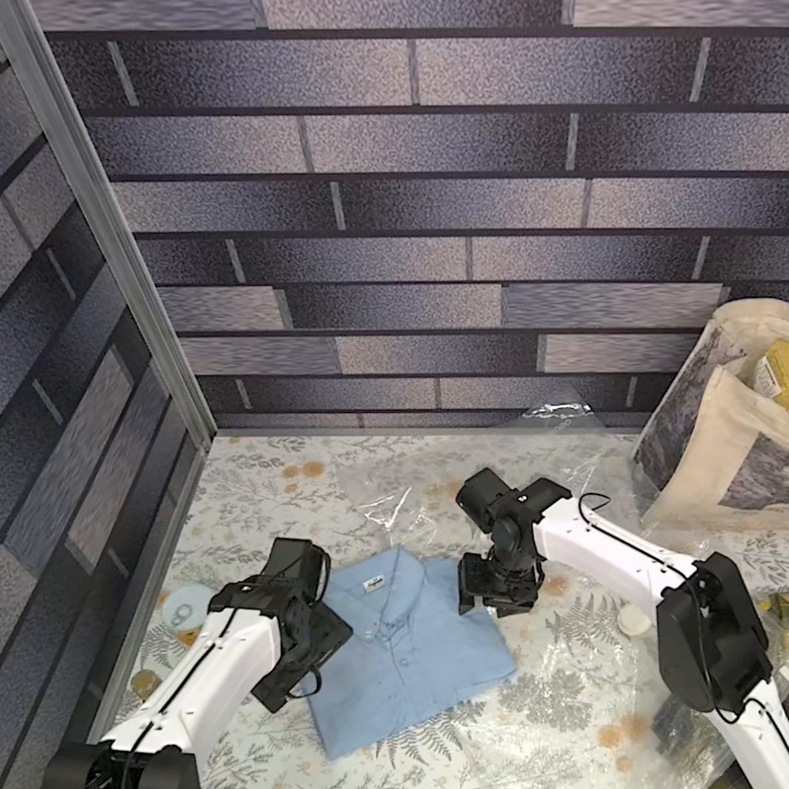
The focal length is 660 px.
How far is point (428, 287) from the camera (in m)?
1.048
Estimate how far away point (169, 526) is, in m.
1.163
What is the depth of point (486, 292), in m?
1.057
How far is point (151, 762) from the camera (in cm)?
43.4
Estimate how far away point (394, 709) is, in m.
0.884
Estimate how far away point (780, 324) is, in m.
1.063
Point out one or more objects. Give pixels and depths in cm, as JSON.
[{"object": "beige canvas tote bag", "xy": [756, 414], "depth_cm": 89.1}, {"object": "yellow item in tote", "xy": [777, 376], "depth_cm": 99.1}]
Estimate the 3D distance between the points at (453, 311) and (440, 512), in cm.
33.3
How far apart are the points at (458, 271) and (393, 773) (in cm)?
73.2
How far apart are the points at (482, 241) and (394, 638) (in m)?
0.597
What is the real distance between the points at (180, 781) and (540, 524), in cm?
41.5
